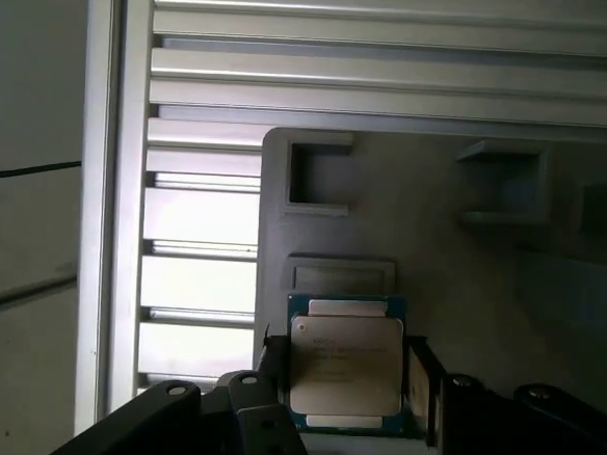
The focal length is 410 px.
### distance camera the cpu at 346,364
6.1 in

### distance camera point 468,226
8.9 in

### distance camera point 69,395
44.7 in

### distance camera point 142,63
9.3 in

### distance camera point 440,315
9.0 in

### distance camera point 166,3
9.3 in

